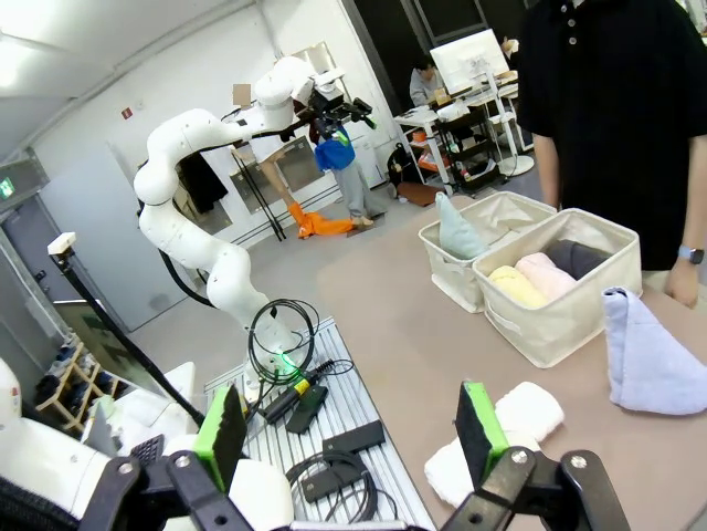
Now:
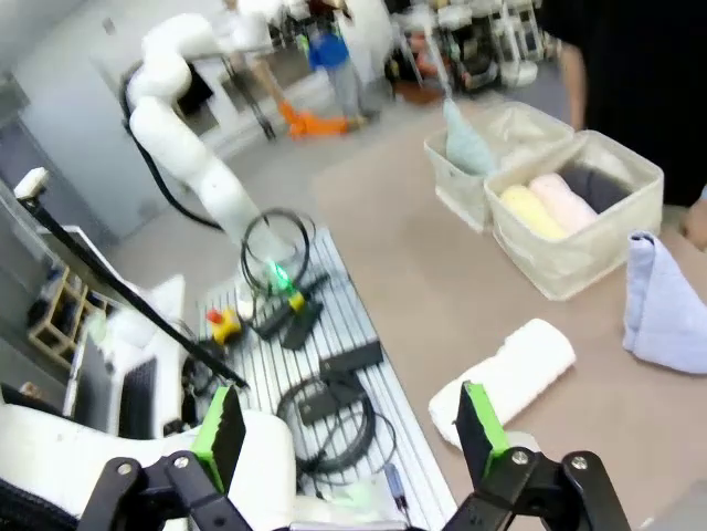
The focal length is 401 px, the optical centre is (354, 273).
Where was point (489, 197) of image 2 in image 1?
[478, 277]
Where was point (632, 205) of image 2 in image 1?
[609, 268]
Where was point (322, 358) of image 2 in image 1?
[325, 440]
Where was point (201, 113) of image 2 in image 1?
[215, 211]
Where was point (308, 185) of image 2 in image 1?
[316, 284]
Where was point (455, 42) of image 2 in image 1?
[454, 142]
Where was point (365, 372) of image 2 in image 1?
[367, 452]
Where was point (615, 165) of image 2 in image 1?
[596, 237]
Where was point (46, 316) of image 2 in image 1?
[55, 393]
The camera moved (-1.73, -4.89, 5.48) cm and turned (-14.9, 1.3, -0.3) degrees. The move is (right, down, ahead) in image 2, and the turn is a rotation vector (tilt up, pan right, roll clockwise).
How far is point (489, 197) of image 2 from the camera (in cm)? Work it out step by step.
Match in image 1: (478, 277)
Lens distortion: too large to triangulate
Estimated depth ≈ 66.3 cm
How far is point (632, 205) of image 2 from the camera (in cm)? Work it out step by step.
Match in image 1: (609, 268)
Lens distortion: too large to triangulate
Estimated depth ≈ 51.4 cm
